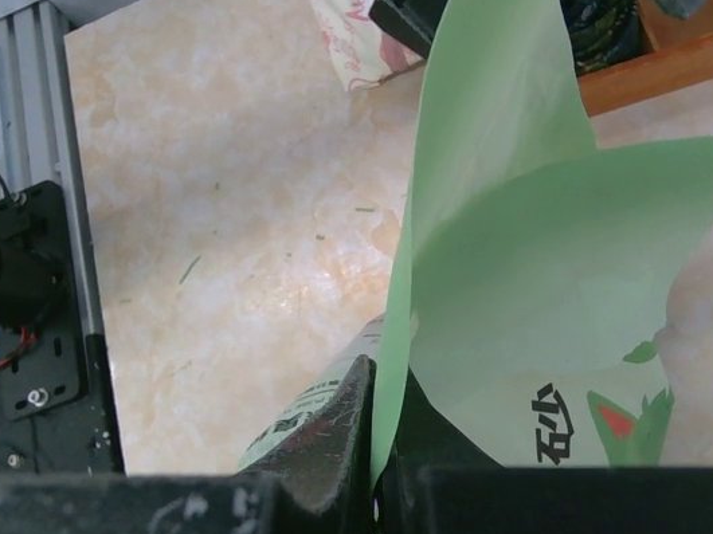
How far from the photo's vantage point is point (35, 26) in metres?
0.610

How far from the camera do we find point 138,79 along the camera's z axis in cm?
55.0

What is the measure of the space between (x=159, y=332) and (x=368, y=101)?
0.809ft

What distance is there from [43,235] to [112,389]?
15.0 centimetres

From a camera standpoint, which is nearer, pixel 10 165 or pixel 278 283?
pixel 278 283

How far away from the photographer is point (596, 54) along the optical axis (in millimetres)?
372

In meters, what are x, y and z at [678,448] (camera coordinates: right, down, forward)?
(0.197, 0.111, 0.335)

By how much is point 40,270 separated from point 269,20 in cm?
28.4

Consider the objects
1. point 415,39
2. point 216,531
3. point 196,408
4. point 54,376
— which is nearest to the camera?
point 216,531

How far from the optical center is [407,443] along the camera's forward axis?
0.088 meters

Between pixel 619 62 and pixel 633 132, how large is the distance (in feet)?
0.177

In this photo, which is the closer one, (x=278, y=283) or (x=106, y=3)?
(x=278, y=283)

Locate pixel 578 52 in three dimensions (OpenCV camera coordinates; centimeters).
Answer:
(14.4, -13.9, 37.2)

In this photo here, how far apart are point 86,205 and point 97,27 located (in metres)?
0.190

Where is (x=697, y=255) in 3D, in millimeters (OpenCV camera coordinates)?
(225, -8, 365)

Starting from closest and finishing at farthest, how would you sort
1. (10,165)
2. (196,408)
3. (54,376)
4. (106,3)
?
(196,408)
(54,376)
(10,165)
(106,3)

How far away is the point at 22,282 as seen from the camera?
17.94 inches

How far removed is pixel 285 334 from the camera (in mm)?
432

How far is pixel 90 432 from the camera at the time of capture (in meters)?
0.453

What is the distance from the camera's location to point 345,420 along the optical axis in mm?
98

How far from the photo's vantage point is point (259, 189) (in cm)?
47.6

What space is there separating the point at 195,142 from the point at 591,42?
1.060ft

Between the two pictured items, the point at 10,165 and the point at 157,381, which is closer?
the point at 157,381
